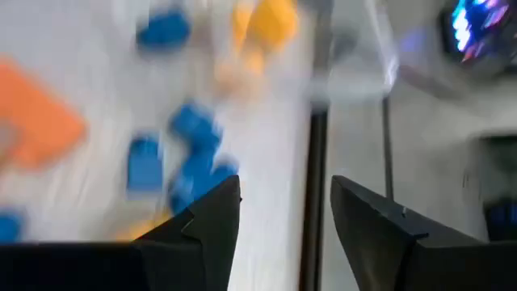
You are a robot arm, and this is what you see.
**Suppose the blue block @ (144, 158) is to be moved into the orange block @ (45, 124)'s column of the photo. Is the needed shift toward the right?**
No

**As seen from the camera, a string stretched from the gripper to the blue block @ (144, 158) would run in which direction, right or left?**
Left

